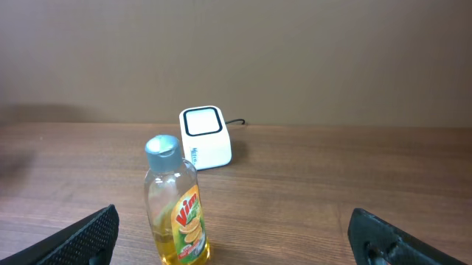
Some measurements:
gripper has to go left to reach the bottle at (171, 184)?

yes

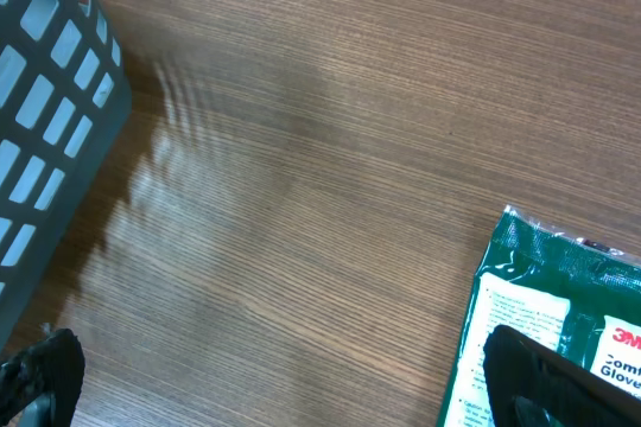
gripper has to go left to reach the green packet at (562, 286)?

no

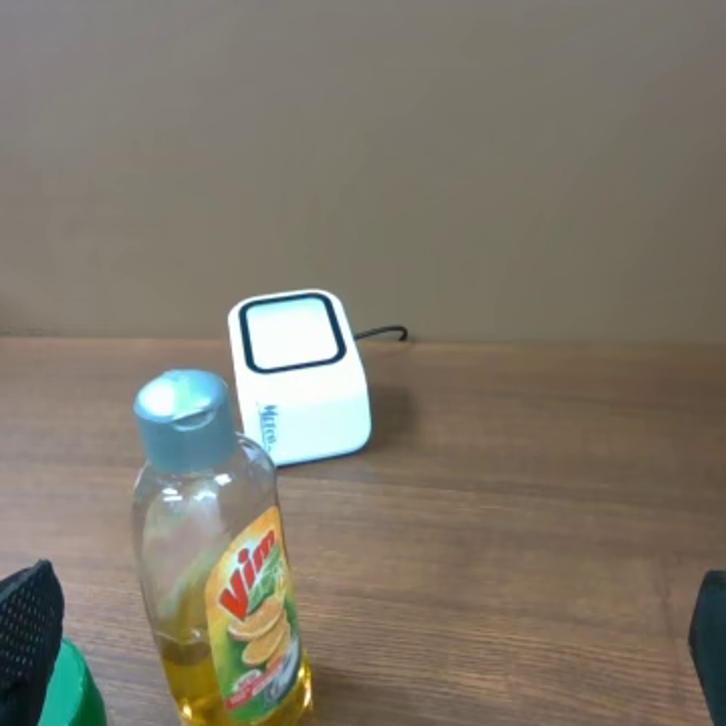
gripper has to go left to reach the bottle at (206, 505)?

yes

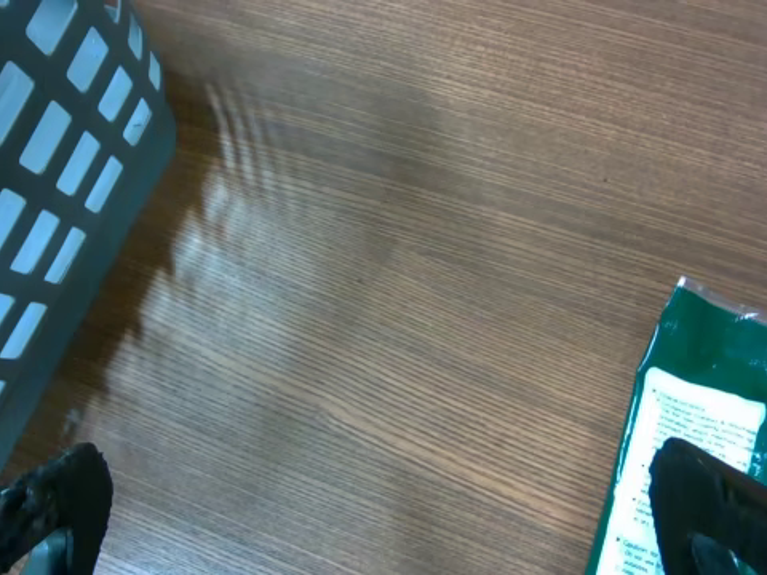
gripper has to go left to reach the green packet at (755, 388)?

no

